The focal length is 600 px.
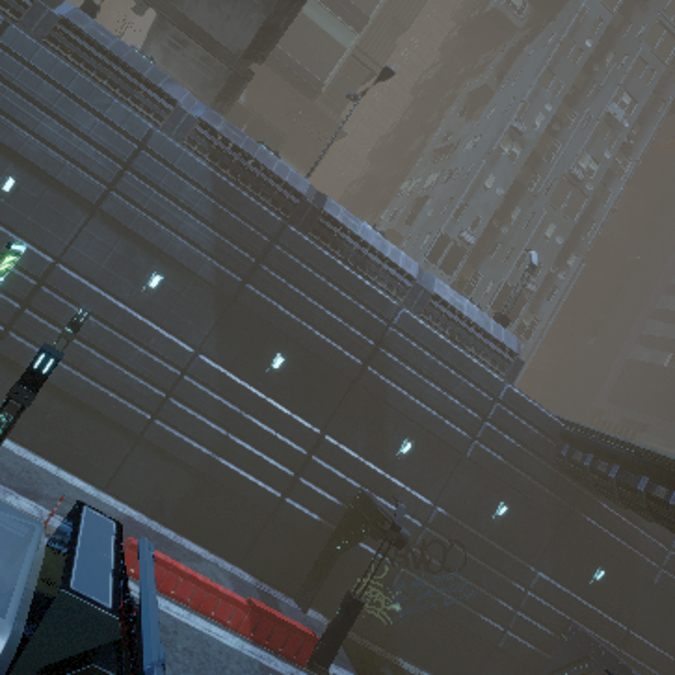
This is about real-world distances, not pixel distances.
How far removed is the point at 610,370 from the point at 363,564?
4260 centimetres

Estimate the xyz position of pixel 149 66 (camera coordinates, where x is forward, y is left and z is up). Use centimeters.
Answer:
(2095, 716, 1037)

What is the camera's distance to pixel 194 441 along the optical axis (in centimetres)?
2273

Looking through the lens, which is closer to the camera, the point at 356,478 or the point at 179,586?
the point at 179,586

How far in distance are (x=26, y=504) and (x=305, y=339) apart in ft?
36.0

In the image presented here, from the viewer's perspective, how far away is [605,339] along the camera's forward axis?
59.5 m

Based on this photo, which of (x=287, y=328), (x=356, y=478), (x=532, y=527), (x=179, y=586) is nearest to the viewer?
(x=179, y=586)

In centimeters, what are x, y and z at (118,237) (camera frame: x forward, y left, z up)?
(2078, 802, 371)

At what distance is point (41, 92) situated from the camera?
19.0 meters

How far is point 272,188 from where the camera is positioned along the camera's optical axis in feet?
75.5

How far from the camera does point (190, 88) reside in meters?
27.4

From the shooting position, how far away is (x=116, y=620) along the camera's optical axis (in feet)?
17.5

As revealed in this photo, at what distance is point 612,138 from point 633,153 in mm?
3627

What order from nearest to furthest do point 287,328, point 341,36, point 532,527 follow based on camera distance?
1. point 287,328
2. point 532,527
3. point 341,36

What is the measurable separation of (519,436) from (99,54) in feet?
76.0

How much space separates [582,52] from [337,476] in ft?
121

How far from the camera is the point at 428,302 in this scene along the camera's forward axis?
25657mm

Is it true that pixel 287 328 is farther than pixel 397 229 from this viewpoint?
No

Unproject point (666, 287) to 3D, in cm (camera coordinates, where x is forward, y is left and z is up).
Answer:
(6024, -3159, 537)

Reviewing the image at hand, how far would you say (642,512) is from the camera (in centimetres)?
2475

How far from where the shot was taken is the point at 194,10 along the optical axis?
2311 cm

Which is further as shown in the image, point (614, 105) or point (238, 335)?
point (614, 105)

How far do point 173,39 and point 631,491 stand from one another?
1063 inches
